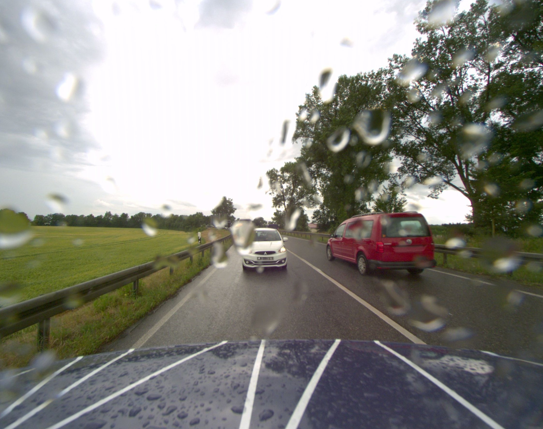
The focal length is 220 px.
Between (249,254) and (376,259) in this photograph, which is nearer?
(376,259)

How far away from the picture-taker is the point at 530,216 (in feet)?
83.8

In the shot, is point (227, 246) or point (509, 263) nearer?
point (509, 263)

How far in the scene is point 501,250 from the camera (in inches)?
539

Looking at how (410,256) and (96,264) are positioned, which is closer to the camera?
(410,256)

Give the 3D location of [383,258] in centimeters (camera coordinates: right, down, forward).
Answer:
(272, 108, 538)

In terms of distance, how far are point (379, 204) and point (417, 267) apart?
71.7 feet

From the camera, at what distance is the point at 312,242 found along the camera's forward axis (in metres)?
21.2

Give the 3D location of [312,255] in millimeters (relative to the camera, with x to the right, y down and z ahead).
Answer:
(2259, 2306, 12253)

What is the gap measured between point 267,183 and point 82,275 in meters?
56.0

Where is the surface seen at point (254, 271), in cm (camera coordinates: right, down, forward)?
(-63, 209, 786)

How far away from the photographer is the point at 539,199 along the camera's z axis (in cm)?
2875

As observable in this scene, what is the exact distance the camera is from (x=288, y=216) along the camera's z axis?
7085cm

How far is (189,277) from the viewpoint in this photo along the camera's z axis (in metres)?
6.81

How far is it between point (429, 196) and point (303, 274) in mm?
36712

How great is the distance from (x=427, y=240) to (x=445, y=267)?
0.59 m

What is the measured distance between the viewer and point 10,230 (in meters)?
59.5

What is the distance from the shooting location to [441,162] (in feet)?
113

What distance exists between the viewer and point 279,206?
71.3 meters

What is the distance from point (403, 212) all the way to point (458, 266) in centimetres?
2087

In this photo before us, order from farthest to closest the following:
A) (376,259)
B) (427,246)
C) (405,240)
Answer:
(376,259), (405,240), (427,246)

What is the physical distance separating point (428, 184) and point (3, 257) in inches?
2040

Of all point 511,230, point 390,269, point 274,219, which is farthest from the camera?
point 274,219
